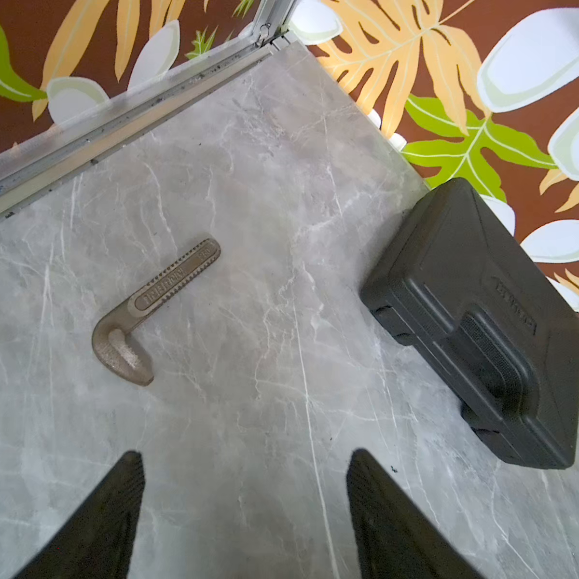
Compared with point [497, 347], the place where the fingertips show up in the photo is lower.
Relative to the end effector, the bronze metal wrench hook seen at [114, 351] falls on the left.
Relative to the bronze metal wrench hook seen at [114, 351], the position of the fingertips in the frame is lower.
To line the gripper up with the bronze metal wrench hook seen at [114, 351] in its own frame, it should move 8.6 cm left and 4.3 cm down.
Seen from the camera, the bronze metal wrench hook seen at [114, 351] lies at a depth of 21.3 cm.
